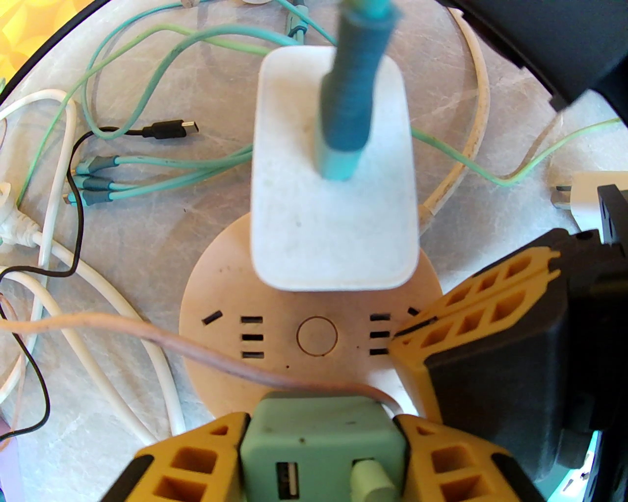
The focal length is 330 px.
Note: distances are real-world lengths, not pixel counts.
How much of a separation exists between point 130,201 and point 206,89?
0.226 feet

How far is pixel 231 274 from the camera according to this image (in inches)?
4.43

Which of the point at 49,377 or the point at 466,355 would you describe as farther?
the point at 49,377

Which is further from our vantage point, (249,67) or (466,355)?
(249,67)

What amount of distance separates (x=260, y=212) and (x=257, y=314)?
0.196ft

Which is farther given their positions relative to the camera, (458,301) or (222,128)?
(222,128)

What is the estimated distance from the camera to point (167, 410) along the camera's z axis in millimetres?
133

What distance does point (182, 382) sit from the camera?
139 mm

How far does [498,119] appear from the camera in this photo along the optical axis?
0.503 feet

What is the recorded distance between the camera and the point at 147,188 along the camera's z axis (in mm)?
133

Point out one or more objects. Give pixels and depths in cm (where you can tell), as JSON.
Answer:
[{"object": "mint-green plug", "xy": [314, 456], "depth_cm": 6.5}, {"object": "pink cable", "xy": [147, 333]}, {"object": "white charger", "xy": [333, 206], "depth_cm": 6.2}, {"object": "round beige socket", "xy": [274, 343], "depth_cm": 11.4}]

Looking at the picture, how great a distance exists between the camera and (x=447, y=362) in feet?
0.221

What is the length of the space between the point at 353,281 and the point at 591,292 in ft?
0.157

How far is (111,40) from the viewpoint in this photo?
0.144 metres

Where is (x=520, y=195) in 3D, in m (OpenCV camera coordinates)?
(0.114, -0.037, 0.152)

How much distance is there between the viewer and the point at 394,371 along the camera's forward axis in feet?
0.375

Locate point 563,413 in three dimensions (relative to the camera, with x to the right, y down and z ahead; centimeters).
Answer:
(6.0, 3.6, 5.4)

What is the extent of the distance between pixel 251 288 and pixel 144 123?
11.0 centimetres
